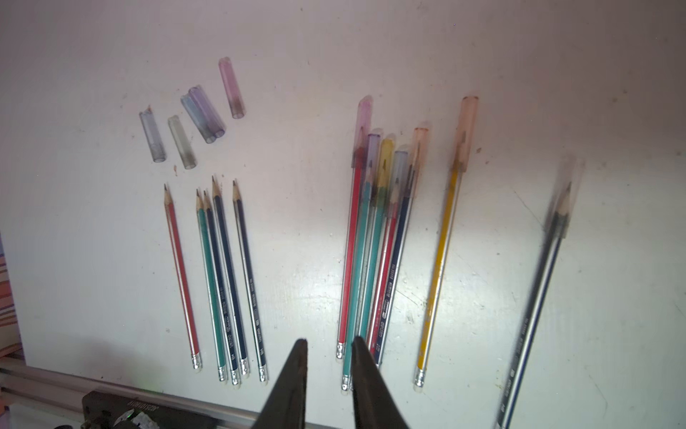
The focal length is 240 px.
What is the Euclidean distance between the point at (x=191, y=253) and the point at (x=520, y=259), in millimetres? Digits only.
Answer:
291
What distance separates the point at (x=191, y=253) from the camera, in millimetres? Digits only.
Answer:
250
Distance of the point at (x=537, y=409) from camera < 70 mm?
Answer:
Nope.
closer to camera: the point at (x=219, y=376) or the point at (x=520, y=259)?
Answer:
point at (x=520, y=259)
